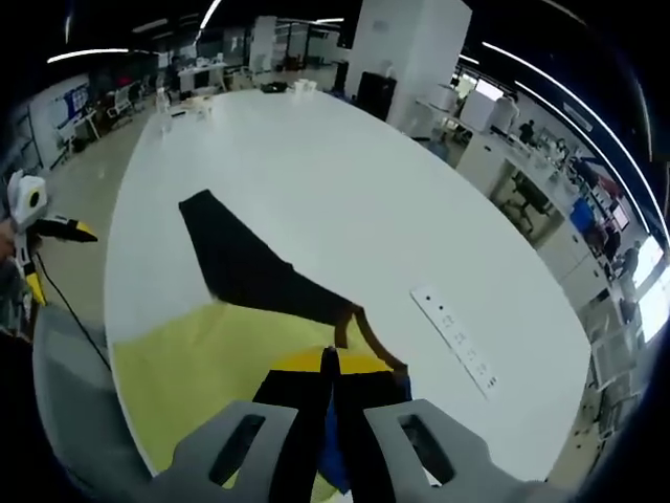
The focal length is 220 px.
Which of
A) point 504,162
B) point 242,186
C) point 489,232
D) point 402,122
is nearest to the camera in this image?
point 242,186

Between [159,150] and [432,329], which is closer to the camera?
[432,329]

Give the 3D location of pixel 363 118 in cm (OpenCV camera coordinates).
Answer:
(16.2, -65.5, 94.3)

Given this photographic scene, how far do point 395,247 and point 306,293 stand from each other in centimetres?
21.2

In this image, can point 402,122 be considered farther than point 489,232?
Yes

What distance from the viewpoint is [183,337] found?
0.272 metres

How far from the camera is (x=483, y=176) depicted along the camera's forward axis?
1.667 m

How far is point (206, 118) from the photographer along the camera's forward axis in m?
0.785

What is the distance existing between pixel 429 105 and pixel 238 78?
453.7cm

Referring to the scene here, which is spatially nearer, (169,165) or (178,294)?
(178,294)

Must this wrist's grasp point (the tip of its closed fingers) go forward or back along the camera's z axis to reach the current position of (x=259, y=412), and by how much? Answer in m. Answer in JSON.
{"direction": "back", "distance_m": 0.072}

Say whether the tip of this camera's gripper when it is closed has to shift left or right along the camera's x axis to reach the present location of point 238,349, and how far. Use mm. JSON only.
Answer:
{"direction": "left", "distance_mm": 146}

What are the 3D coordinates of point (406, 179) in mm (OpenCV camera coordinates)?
(234, -223, 630)

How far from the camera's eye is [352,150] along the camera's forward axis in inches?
27.14

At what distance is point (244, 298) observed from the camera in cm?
33.3

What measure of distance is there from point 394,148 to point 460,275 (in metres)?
0.561

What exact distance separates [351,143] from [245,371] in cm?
75.2

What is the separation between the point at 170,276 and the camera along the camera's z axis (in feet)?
1.086

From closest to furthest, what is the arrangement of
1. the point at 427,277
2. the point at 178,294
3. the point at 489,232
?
the point at 178,294 → the point at 427,277 → the point at 489,232

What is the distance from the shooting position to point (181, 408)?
20.5 centimetres

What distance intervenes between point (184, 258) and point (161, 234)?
0.106m

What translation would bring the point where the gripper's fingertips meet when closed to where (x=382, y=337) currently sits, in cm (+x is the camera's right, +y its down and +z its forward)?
(7.2, 8.2, 20.2)

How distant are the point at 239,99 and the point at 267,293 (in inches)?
49.67

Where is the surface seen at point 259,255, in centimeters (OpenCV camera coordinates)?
(-13.0, 0.5, 38.9)

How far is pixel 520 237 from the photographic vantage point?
22.77 inches

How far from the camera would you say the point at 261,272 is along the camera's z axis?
1.205 ft

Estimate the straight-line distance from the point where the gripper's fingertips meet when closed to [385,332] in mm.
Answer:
234
